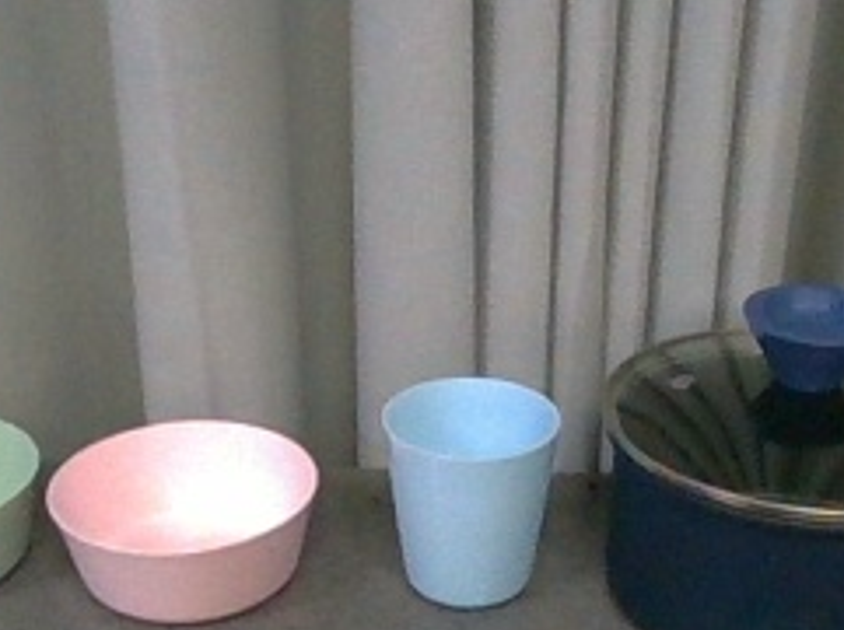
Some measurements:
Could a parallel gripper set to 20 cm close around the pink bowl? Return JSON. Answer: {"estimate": true}
